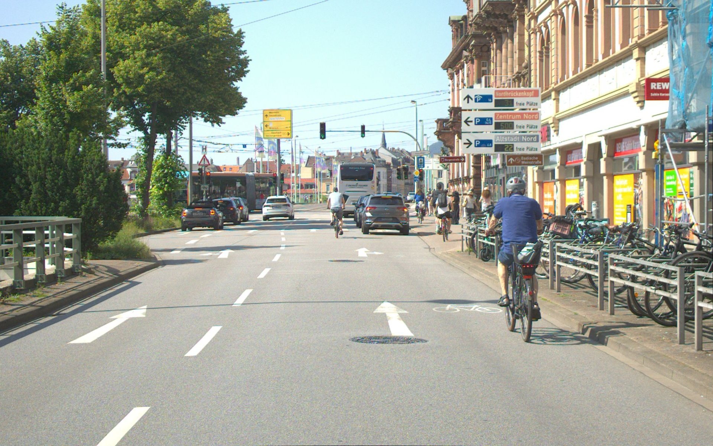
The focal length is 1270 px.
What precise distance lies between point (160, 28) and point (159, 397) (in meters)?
46.9

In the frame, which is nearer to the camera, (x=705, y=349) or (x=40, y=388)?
(x=40, y=388)

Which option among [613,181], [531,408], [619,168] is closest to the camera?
[531,408]

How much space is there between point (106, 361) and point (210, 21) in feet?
149

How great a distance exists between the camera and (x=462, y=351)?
1297 cm

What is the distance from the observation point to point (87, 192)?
3000 centimetres

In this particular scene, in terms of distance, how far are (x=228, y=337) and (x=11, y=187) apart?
17581 millimetres

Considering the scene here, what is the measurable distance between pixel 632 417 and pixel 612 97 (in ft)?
95.7

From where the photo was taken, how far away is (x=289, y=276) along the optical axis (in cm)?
2396

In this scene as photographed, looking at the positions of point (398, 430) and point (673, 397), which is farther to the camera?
point (673, 397)

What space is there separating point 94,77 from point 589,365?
88.8ft

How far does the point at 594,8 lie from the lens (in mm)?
39846

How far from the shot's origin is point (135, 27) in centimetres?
5844

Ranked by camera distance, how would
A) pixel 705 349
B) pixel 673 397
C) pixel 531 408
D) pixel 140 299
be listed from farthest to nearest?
pixel 140 299 → pixel 705 349 → pixel 673 397 → pixel 531 408

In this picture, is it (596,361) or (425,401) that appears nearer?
(425,401)

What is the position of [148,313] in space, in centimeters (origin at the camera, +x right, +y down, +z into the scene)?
(-290, 132, 1791)

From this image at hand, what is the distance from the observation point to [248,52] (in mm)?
59950

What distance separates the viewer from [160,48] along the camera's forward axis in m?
56.2

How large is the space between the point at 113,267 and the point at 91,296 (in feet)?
16.1

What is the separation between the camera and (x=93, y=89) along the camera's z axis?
118 feet

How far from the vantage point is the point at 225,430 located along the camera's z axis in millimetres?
8577

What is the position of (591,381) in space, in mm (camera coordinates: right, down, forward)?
(2011, 1371, 10765)

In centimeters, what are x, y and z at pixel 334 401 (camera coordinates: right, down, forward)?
(-15, 137, 962)
